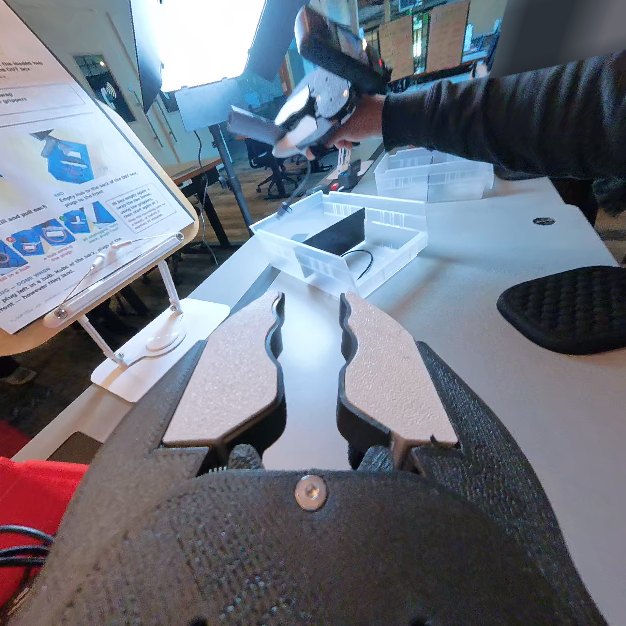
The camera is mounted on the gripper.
[INFO] distance camera to the point at (x=66, y=223): 33.3 cm
[INFO] farther item, the point at (x=490, y=147) vs the point at (x=316, y=149): The point at (x=316, y=149)
[INFO] the point at (x=172, y=413) or the point at (x=561, y=308) nearer camera: The point at (x=172, y=413)
